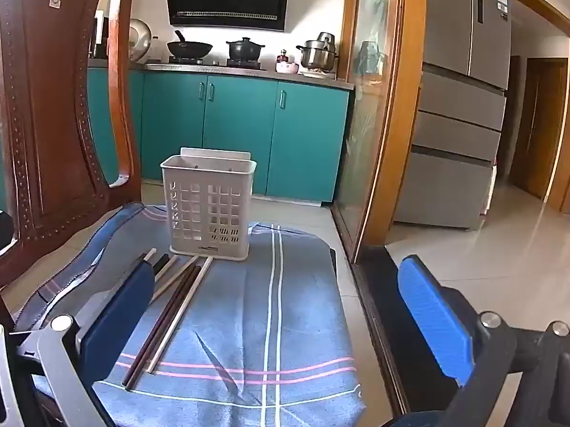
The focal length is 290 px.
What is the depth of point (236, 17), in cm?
188.4
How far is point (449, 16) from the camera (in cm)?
132.7
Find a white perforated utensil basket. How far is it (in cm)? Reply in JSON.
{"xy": [207, 184], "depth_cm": 42.5}
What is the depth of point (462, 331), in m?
0.062
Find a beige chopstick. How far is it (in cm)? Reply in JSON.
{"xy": [181, 313], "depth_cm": 32.8}
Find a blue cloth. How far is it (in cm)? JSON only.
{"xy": [257, 370], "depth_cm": 25.5}
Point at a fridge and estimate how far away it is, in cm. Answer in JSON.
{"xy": [468, 26], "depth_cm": 132.8}
